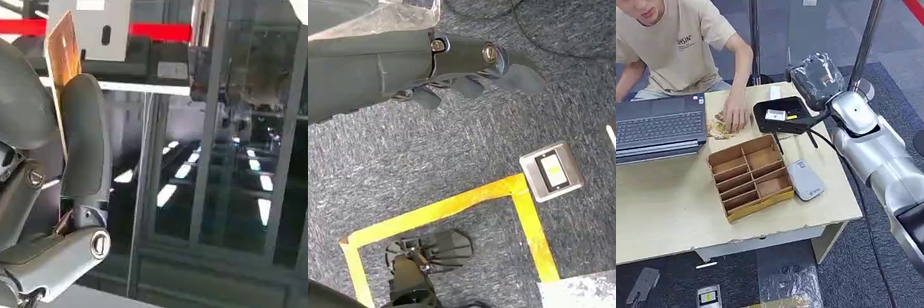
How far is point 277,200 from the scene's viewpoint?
3451 millimetres

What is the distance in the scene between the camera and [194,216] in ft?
11.549

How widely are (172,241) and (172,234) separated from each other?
0.055m

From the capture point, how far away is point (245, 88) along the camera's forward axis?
3490 millimetres

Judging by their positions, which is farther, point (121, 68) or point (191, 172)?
point (191, 172)

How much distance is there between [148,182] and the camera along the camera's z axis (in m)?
3.550

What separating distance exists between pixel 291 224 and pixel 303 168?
45.8 cm

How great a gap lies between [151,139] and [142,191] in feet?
1.543

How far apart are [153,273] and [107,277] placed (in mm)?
431

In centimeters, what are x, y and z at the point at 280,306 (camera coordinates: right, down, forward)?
(100.8, 125.7, 345.4)

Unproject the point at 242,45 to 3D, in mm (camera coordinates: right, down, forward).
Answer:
(701, -903, 3467)

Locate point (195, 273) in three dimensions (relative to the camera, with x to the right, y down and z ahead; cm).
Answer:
(34.3, 104.3, 350.5)

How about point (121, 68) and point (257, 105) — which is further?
point (257, 105)

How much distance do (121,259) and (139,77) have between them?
290.5 centimetres

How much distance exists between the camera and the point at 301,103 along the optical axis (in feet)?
11.131

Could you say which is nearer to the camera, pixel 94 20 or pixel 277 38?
pixel 94 20

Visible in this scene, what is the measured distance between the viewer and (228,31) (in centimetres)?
347.0

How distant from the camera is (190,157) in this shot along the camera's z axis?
11.617ft

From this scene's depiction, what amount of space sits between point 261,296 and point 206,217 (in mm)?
780

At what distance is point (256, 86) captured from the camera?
347.9cm

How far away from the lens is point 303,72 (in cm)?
337.0
